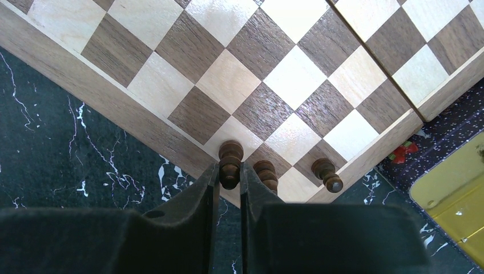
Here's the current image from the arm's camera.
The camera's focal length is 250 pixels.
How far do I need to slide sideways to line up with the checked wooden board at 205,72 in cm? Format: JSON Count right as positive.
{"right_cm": -1.4}
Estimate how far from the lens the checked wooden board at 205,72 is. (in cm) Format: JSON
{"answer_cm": 15.3}
